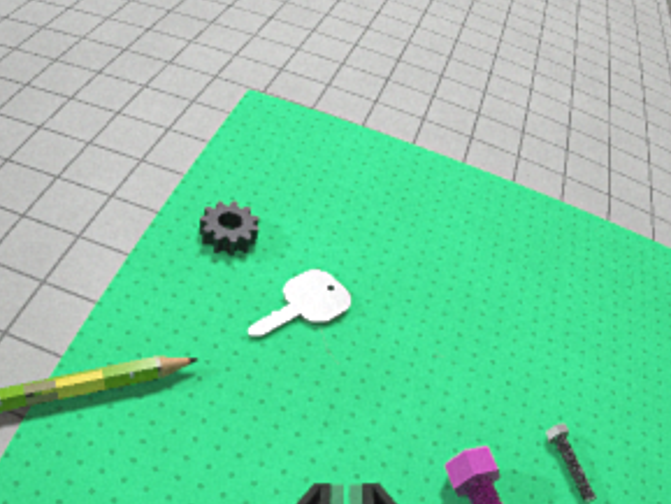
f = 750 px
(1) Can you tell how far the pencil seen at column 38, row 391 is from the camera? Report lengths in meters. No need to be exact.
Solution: 0.26m
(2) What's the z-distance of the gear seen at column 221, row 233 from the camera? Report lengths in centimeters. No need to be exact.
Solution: 34cm
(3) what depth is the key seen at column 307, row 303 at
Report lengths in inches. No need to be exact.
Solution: 13in
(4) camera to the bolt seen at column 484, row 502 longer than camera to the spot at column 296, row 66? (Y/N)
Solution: N
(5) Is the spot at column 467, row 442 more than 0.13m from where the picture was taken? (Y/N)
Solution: Y
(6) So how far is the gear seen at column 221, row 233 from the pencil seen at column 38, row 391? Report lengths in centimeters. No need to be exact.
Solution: 11cm
